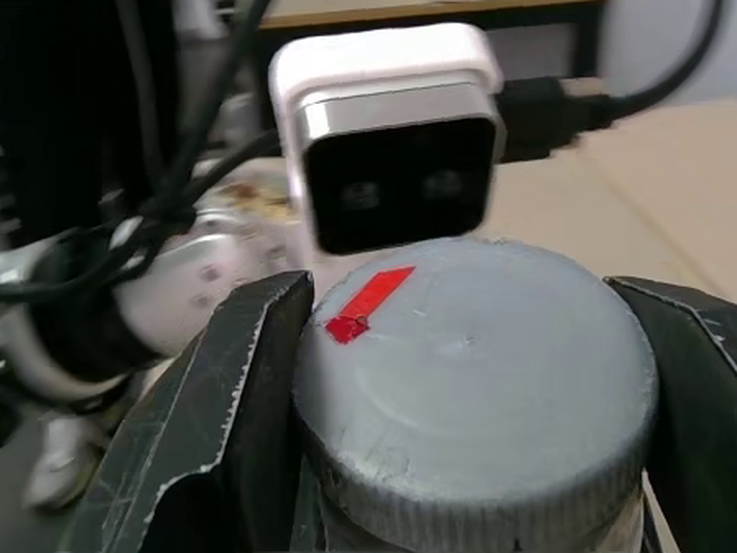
The spot at (369, 441) — depth in meters? Answer in JSON.
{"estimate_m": 0.074}

What depth does the camera see the spot at (472, 362) at in meters? Answer in JSON.
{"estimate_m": 0.080}

In this picture, how far from the camera is the spot at (351, 58) in meters? Answer in JSON.
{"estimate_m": 0.139}

Length of the straight line joining the spot at (417, 489) and the spot at (472, 362) in meters? Answer in JSON.
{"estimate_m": 0.018}

What's the camera depth reading for the spot at (417, 489) in meters? Answer in JSON.
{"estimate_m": 0.070}

Give me the depth of the spot at (336, 348). Use meters. Answer in JSON.
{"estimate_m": 0.085}

Could you check which is nearer to the camera, the spot at (292, 155) or the spot at (336, 410)? Answer in JSON.
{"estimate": "spot at (336, 410)"}

how far is it the spot at (336, 348) to the spot at (351, 58)
Use meters. Answer in JSON.
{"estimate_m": 0.078}

